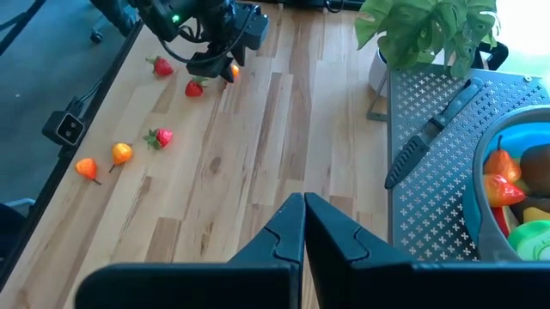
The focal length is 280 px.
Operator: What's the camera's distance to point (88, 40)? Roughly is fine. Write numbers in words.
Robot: one thousand seven hundred fifty millimetres
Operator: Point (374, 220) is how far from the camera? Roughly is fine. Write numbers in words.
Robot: four hundred thirty-three millimetres
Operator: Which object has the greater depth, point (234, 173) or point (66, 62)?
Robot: point (66, 62)
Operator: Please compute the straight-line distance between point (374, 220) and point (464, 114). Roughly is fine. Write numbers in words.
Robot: one hundred ninety-five millimetres
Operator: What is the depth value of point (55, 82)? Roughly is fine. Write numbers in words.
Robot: one thousand five hundred ninety-three millimetres
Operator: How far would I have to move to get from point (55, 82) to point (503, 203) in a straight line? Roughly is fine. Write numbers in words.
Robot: two thousand sixty-eight millimetres
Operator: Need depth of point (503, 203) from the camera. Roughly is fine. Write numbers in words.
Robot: two hundred forty-nine millimetres
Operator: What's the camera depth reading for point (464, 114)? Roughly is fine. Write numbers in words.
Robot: three hundred fifty-eight millimetres
